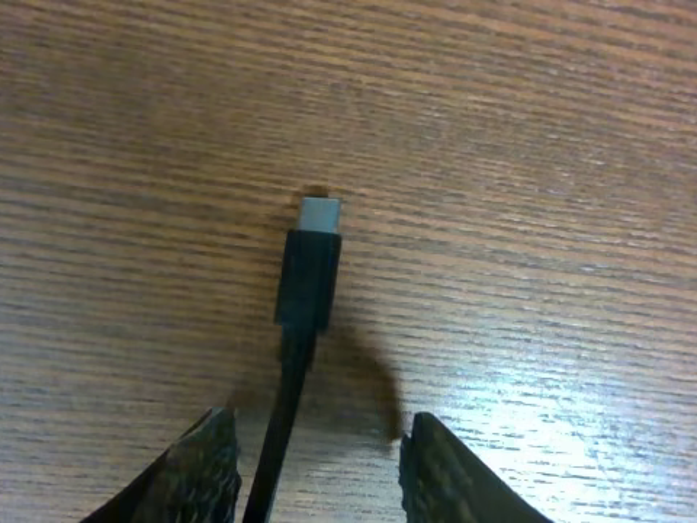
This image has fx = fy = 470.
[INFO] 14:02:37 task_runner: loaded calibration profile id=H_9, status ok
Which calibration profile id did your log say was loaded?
H_9
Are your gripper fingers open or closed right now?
They are open, with a gap between them.
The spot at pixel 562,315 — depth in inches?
4.2 inches
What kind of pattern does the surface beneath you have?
It has a streaky wood grain with light and dark brown lines.
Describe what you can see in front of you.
A black cable with a metal-tipped connector lies on a brown wooden surface, its plug pointing away from me. Two dark gripper fingers reach in from the bottom edge, one on either side of the cable. Light reflects brightly off the surface at the lower right.
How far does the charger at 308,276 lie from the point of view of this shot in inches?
3.6 inches
